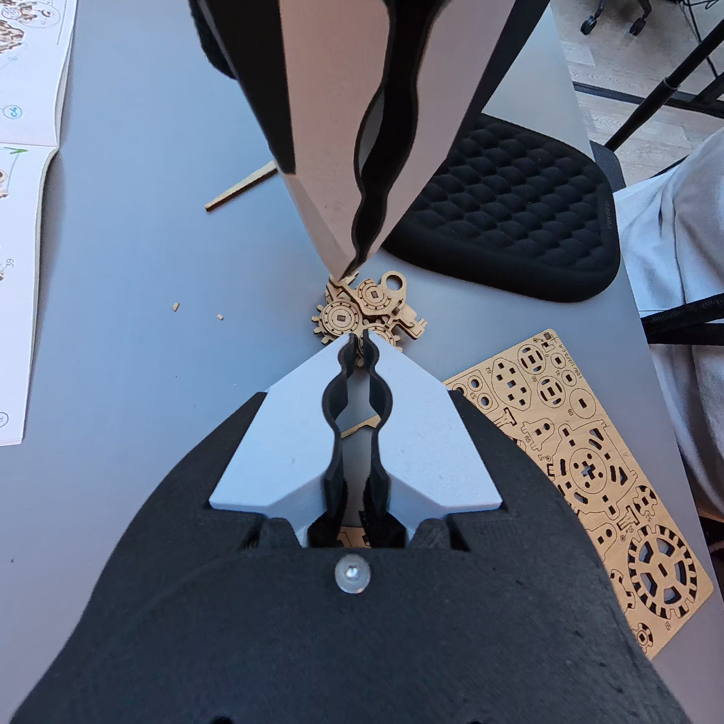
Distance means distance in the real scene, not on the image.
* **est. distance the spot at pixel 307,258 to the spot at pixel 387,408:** 0.12 m.
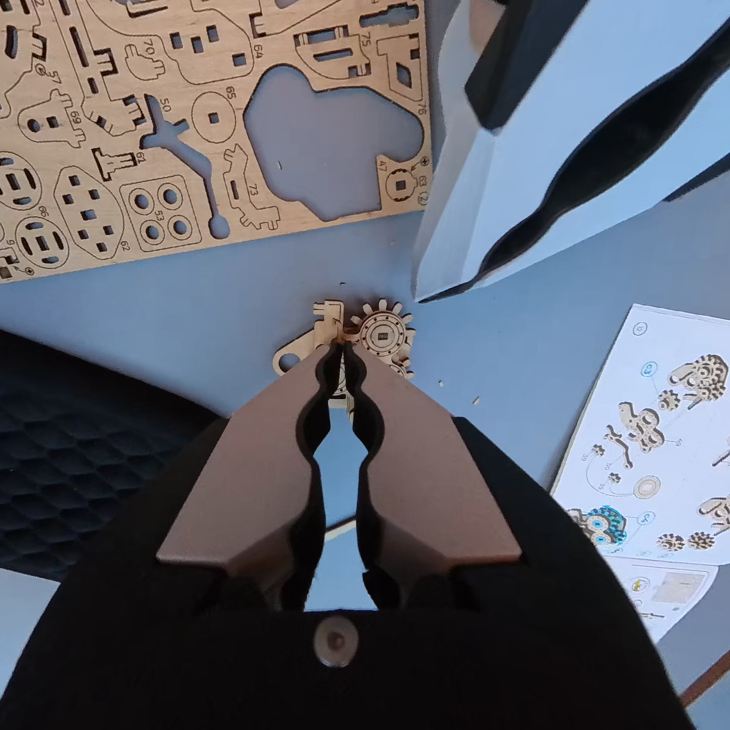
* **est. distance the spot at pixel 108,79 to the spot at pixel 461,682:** 0.19 m.
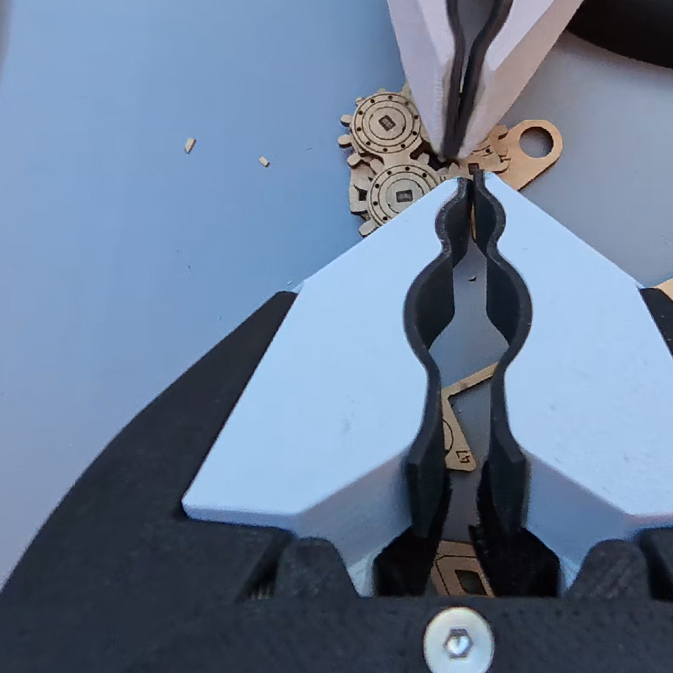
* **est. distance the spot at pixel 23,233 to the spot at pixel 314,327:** 0.12 m.
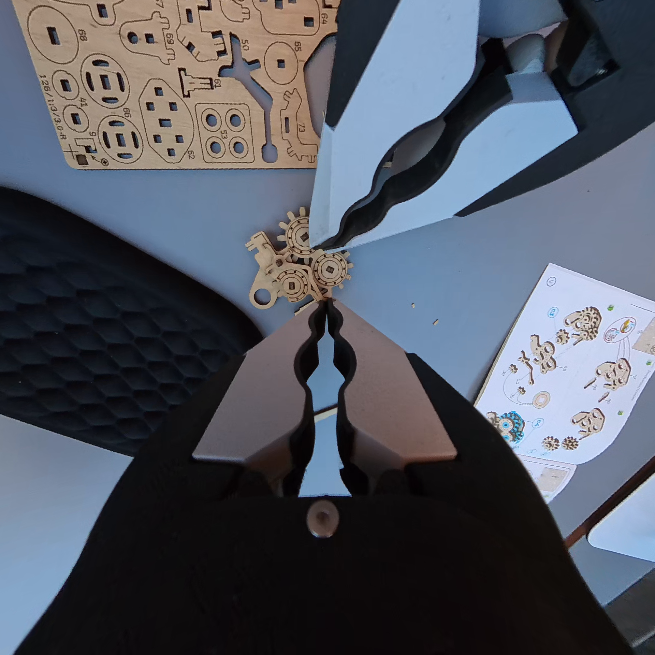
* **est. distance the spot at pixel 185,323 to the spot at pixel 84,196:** 0.08 m.
